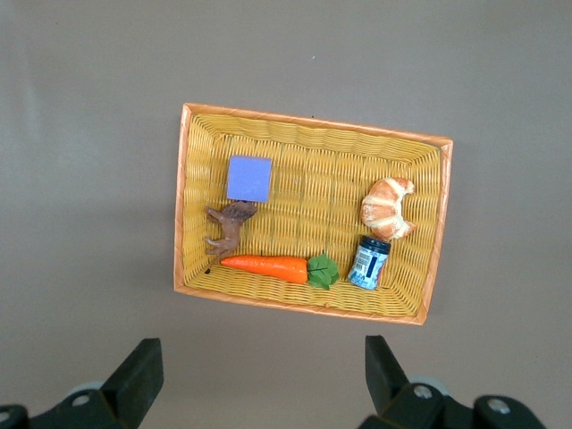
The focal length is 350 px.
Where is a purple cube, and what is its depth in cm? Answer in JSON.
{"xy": [248, 172], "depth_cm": 49.7}
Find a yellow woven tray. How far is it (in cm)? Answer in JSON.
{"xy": [328, 163], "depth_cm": 55.4}
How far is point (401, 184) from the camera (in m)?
0.524
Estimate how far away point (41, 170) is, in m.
0.561
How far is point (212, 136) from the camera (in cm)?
53.6
